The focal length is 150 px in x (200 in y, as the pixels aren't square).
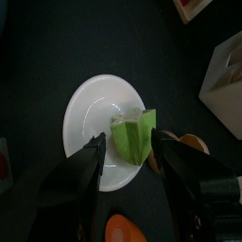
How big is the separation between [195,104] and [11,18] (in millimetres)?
251

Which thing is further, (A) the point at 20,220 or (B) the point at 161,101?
(B) the point at 161,101

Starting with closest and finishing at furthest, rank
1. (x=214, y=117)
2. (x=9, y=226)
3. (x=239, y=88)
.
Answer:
(x=9, y=226), (x=239, y=88), (x=214, y=117)

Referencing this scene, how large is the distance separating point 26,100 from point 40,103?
12 millimetres

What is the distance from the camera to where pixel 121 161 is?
0.171m

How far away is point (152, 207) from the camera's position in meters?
0.188

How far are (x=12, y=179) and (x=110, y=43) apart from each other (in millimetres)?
154

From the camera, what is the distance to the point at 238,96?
0.198 m

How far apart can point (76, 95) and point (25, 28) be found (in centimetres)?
7.6

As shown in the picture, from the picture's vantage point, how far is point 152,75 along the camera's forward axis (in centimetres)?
20.8

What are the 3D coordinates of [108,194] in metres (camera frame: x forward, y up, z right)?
(0.170, -0.063, -0.014)

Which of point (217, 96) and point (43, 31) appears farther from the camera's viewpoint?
point (217, 96)

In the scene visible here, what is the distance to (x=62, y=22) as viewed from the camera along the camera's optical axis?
17.0cm

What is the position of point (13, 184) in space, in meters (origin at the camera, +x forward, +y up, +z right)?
(0.139, -0.045, -0.102)

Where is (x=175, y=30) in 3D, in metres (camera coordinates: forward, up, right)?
(0.233, 0.108, 0.086)

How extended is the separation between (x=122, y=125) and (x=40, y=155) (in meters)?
0.088

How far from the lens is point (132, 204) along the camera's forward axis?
0.588 ft

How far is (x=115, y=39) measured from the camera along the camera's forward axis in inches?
7.55

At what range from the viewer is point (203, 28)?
0.259m

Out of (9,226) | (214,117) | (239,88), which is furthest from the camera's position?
(214,117)

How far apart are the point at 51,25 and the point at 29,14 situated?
22 mm

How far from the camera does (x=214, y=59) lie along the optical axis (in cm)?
25.4

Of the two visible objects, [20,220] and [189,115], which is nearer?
[20,220]
